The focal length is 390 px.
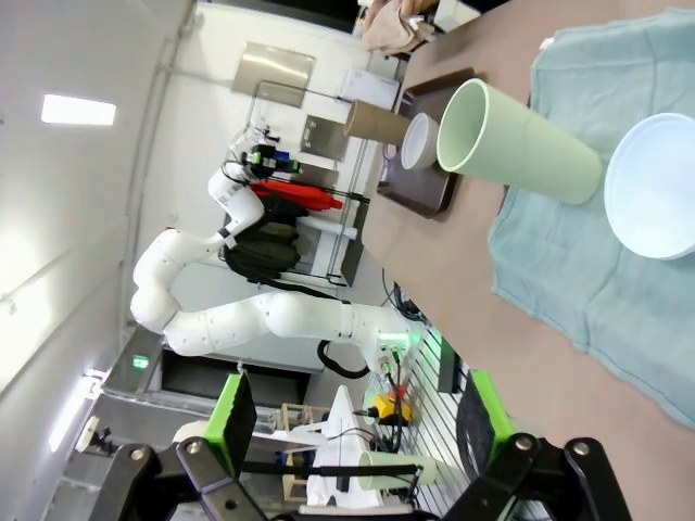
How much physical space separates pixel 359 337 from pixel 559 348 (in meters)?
0.666

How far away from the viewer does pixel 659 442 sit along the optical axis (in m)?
0.228

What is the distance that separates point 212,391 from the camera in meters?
4.825

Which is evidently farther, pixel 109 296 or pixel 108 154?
pixel 109 296

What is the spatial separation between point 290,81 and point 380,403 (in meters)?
3.835

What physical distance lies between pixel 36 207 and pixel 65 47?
1085 millimetres

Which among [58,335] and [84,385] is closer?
[58,335]

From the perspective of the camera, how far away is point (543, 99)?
424 millimetres

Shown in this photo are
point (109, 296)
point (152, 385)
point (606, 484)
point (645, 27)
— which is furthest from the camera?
point (152, 385)

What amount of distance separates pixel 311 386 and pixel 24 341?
142.34 inches

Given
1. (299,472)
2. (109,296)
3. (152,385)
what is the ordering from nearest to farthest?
1. (299,472)
2. (109,296)
3. (152,385)

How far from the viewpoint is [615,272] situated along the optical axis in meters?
0.305

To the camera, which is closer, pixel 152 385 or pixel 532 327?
pixel 532 327

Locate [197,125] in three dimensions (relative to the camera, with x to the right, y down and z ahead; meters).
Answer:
(-1.649, -1.532, 3.788)

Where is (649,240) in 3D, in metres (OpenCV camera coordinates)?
(0.223, -0.022, 0.236)

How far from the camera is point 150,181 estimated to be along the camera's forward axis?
3821 millimetres

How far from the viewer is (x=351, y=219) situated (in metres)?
4.524

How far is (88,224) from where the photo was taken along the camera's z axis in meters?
2.796

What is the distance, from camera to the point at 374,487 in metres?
0.735

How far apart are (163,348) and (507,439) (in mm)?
5005

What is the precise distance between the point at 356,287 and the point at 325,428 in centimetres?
290.5

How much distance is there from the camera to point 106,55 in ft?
7.636

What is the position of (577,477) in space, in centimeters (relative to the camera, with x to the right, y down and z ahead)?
(5.7, 5.3, 7.9)
